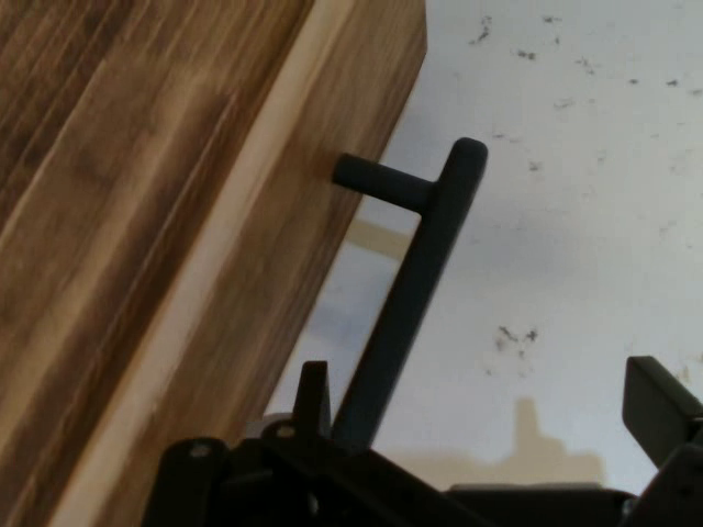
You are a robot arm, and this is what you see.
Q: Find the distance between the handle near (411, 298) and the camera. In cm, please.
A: Approximately 24.4 cm.
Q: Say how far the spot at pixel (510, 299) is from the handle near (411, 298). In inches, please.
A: Roughly 3.3 in in a straight line.
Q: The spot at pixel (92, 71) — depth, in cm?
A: Approximately 21.7 cm.
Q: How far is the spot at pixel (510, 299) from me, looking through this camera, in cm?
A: Roughly 30.8 cm.
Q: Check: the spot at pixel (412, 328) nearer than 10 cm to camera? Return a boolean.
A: false
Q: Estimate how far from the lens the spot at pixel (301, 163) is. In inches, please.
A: I'd say 9.4 in.
